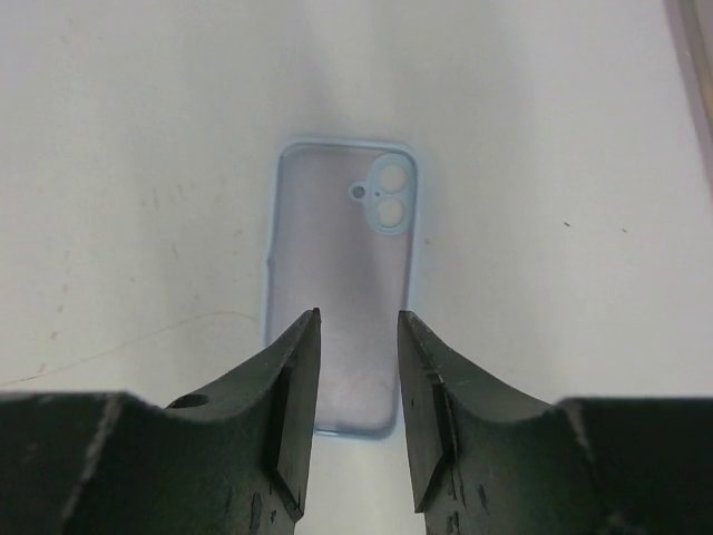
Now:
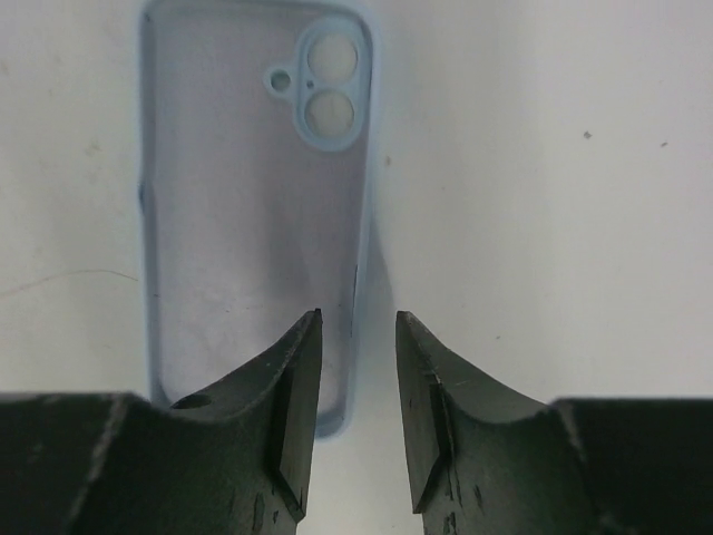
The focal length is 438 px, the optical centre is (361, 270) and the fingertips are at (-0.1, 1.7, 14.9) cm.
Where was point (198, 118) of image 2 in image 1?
[306, 215]
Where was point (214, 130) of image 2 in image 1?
[315, 222]
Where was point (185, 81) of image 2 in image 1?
[300, 193]
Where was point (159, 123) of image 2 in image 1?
[282, 217]
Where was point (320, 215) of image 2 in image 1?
[381, 277]
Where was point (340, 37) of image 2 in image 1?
[397, 165]
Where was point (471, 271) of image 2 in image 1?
[489, 319]
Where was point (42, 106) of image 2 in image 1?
[211, 207]
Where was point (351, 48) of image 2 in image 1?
[403, 172]
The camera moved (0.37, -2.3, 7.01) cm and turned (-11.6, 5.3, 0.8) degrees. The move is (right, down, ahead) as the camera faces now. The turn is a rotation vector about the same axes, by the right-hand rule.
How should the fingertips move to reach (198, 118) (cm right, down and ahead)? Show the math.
In image 1: (306, 215)
Lens distortion: small
Corrected for the turn = (306, 215) rotated by (11.6, -5.3, -0.8) degrees = (259, 121)
Parallax in x = 259 - 198 = 61 px
Pixels from centre = 259 - 361 = -102 px
Depth = (focal length * move right - pixels from centre * move ahead) / parallax = (438 * 0.37 - (-102) * 7.01) / 61 = (162.06 - (-715.02)) / 61 = 877.08 / 61 = 14.4 cm
Right of the camera = (x - centre x) * depth / focal length = (198 - 361) * 14.4 / 438 = -5.4 cm
Down from the camera = (y - centre y) * depth / focal length = (118 - 270) * 14.4 / 438 = -5.0 cm
From the fingertips = (right, down, depth) - fingertips = (-5.4, -5.0, 14.4) - (-0.1, 1.7, 14.9) = (-5.3, -6.7, -0.5) cm
Would closing now pinch that exact spot? no
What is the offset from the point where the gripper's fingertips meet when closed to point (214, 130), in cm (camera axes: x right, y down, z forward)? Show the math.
In image 1: (315, 222)
Lens distortion: small
Corrected for the turn = (315, 222) rotated by (11.6, -5.3, -0.8) degrees = (269, 128)
Parallax in x = 269 - 214 = 55 px
Pixels from centre = 269 - 361 = -92 px
Depth = (focal length * move right - pixels from centre * move ahead) / parallax = (438 * 0.37 - (-92) * 7.01) / 55 = (162.06 - (-644.92)) / 55 = 806.98 / 55 = 14.7 cm
Right of the camera = (x - centre x) * depth / focal length = (214 - 361) * 14.7 / 438 = -4.9 cm
Down from the camera = (y - centre y) * depth / focal length = (130 - 270) * 14.7 / 438 = -4.7 cm
From the fingertips = (right, down, depth) - fingertips = (-4.9, -4.7, 14.7) - (-0.1, 1.7, 14.9) = (-4.8, -6.4, -0.2) cm
Would closing now pinch that exact spot? no
